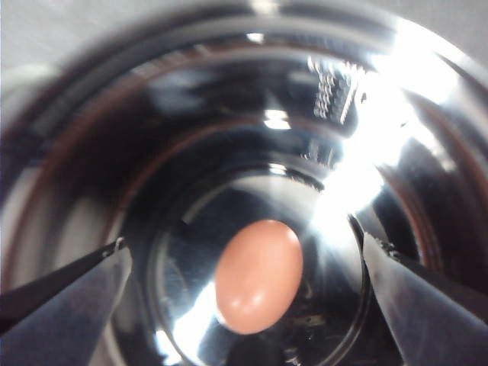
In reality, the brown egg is 45 mm wide.
